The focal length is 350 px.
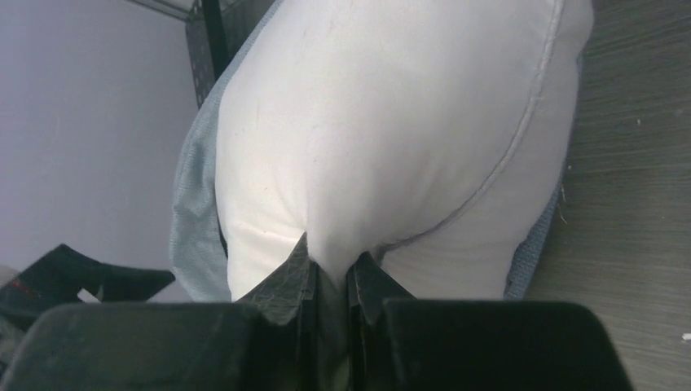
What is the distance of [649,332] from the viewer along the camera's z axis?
296 millimetres

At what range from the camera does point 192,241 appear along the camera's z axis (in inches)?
13.37

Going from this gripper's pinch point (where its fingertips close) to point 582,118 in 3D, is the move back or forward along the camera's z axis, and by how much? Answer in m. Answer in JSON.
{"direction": "forward", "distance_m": 0.183}

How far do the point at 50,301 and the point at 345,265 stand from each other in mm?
334

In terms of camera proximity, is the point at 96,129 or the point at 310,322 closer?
the point at 310,322

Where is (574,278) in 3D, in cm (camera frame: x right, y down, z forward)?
(22.3, 7.5, 33.4)

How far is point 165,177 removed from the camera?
834 mm

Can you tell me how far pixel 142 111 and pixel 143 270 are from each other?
0.558 m

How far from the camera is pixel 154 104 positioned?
2.678ft

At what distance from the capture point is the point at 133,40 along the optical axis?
0.785m

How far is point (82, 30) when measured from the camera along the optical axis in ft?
2.352

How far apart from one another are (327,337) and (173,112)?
34.95 inches

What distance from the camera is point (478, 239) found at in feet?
0.523

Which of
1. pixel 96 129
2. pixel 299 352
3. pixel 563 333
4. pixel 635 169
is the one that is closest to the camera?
pixel 563 333

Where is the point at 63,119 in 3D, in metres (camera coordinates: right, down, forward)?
(-0.553, -0.161, 0.695)

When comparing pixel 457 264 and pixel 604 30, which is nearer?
pixel 457 264

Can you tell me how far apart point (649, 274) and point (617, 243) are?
1.29 inches

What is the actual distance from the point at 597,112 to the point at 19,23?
0.930 metres

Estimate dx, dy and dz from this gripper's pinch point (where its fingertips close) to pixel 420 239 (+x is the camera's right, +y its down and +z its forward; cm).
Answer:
(3.5, -0.2, -0.6)

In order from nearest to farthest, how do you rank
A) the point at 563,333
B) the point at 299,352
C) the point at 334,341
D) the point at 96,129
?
the point at 563,333 → the point at 299,352 → the point at 334,341 → the point at 96,129

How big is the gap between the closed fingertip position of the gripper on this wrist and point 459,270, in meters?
0.061

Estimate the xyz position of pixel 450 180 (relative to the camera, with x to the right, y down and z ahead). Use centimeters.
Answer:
(4.3, -0.8, 14.0)

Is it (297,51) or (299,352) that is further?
(297,51)

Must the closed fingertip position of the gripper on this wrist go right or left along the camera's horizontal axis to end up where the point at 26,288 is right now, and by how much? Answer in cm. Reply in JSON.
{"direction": "left", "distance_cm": 26.9}

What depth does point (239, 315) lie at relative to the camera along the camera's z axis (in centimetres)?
3.9

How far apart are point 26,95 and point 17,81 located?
2.7cm

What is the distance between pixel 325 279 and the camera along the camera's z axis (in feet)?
0.350
